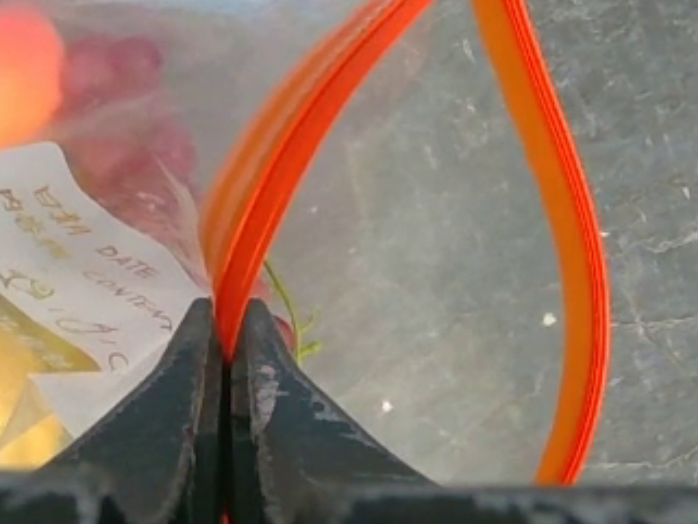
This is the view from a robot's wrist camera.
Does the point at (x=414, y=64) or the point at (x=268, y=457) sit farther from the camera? I think the point at (x=414, y=64).
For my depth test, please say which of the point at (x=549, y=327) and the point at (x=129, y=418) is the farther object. The point at (x=549, y=327) is farther.
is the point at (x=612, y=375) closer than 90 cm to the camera yes
